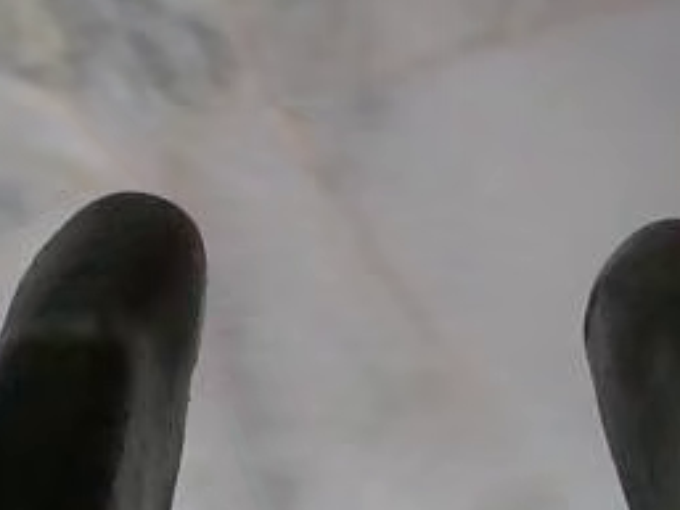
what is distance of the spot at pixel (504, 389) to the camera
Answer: Around 25.3in
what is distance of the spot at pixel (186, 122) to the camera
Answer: Around 25.7in
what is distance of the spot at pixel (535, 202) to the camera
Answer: Around 25.0in
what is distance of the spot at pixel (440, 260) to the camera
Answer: Around 25.2in
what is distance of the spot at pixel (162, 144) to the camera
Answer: Around 25.8in
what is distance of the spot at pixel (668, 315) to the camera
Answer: Around 3.5in
